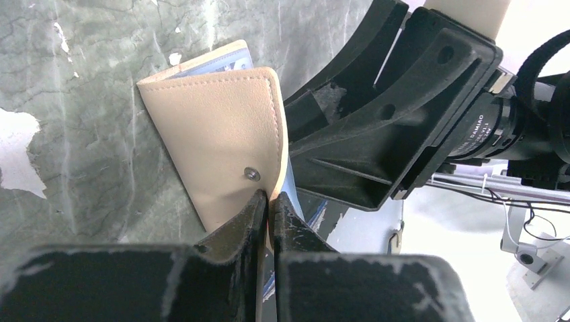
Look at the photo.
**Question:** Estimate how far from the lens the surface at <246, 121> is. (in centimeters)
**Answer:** The camera is 12.5 centimeters from the surface at <246, 121>.

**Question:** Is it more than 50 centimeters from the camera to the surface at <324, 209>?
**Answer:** nope

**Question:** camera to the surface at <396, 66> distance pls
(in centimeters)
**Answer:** 16.7 centimeters from the camera.

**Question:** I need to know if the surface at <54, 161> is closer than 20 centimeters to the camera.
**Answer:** yep

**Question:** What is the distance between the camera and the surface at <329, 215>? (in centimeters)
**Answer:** I'd estimate 35.6 centimeters.

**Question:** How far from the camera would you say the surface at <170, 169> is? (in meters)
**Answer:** Its depth is about 0.163 meters.

